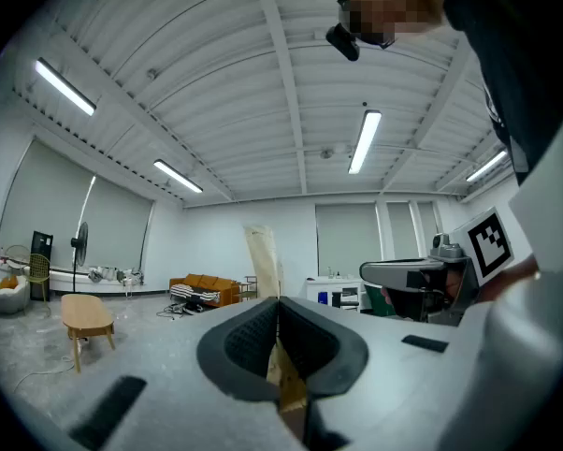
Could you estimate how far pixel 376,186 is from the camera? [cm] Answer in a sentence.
The z-distance from the camera to pixel 376,186 is 311.8 cm.

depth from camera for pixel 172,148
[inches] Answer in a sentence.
The camera is separated from pixel 172,148 by 70.4 in.

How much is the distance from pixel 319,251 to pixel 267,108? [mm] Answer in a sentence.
Taking depth into account, pixel 319,251 and pixel 267,108 are 3002 mm apart.

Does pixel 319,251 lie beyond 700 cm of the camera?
no

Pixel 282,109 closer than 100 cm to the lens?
no

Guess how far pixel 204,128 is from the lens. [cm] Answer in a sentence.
Along the camera's viewing axis, pixel 204,128 is 173.5 cm out.

